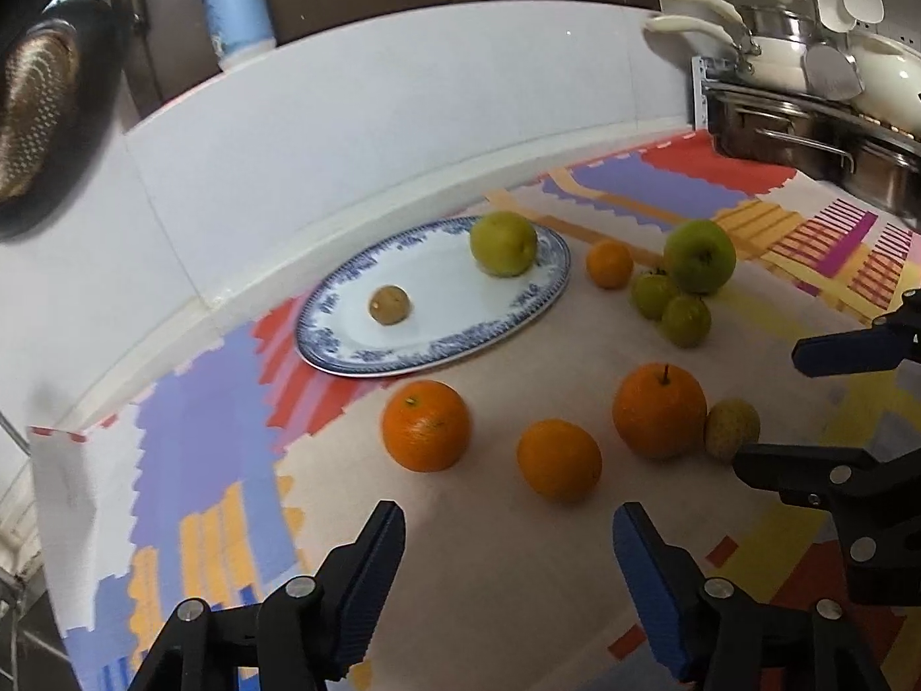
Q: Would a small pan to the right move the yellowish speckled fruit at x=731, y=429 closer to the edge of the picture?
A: no
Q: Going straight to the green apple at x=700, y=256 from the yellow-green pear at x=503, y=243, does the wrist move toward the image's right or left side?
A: right
